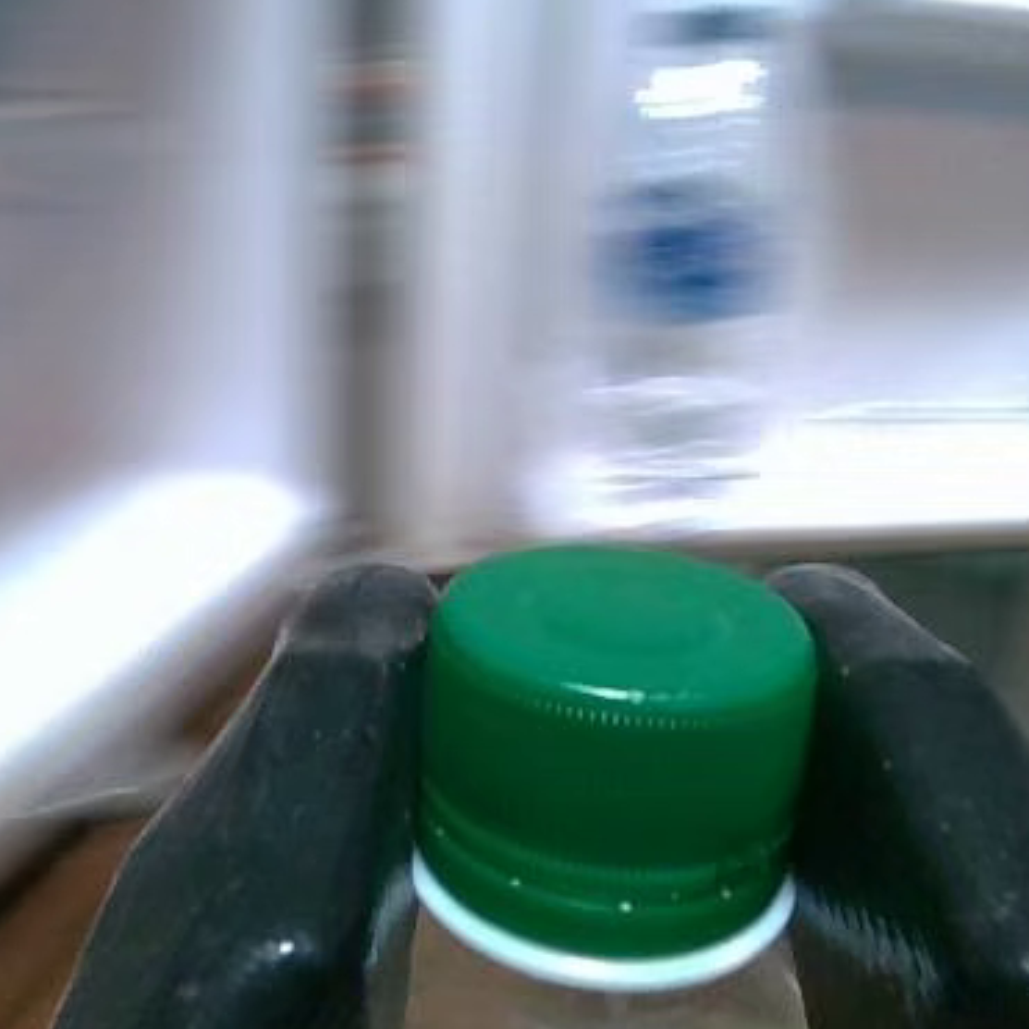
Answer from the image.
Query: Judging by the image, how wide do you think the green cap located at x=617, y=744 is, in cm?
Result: I'd say 2.5 cm.
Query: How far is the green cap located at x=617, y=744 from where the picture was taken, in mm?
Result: 69 mm from the camera.
